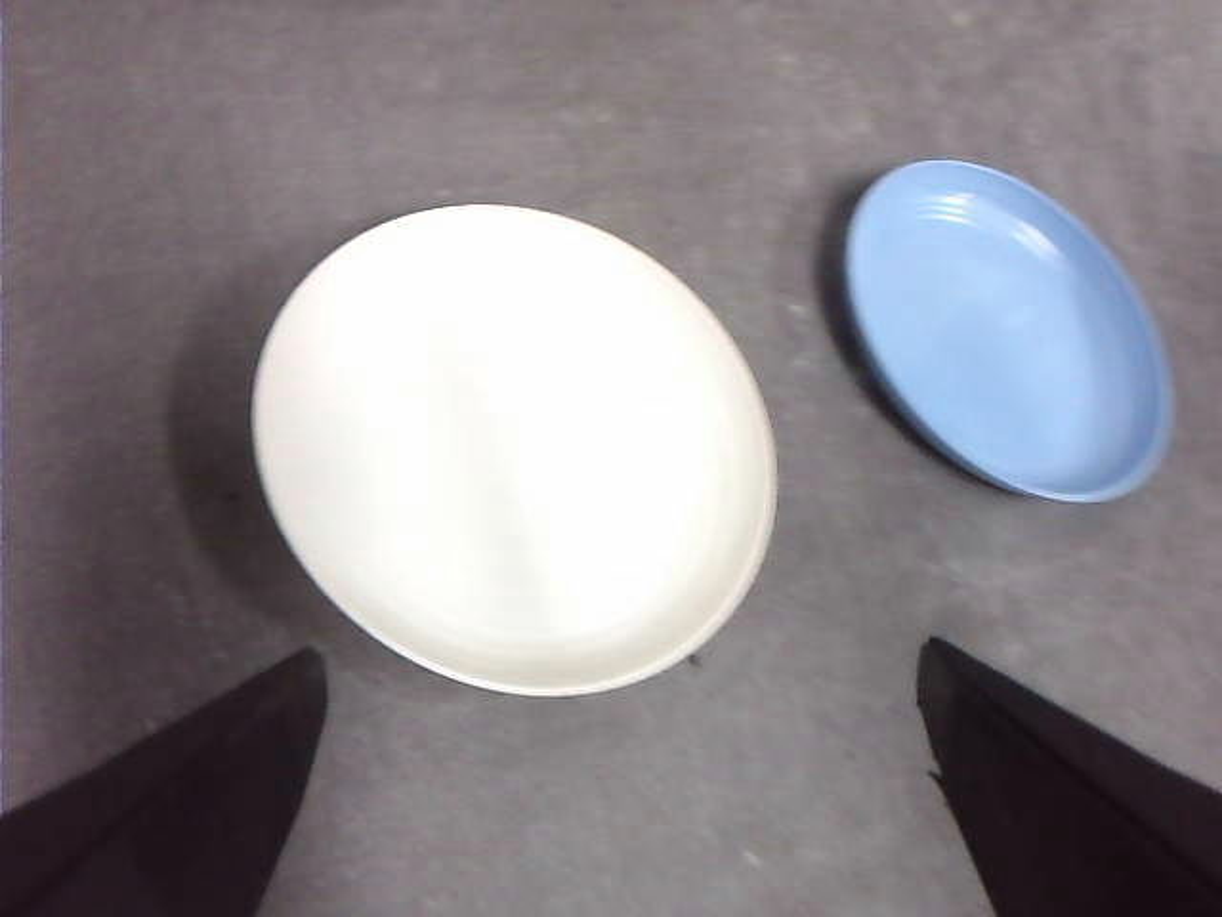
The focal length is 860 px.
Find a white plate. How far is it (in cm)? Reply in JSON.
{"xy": [516, 453], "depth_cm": 35.4}
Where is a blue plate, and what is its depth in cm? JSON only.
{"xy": [1012, 339], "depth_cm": 48.1}
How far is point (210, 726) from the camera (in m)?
0.098
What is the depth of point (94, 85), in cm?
35.1
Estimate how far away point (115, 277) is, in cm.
32.6
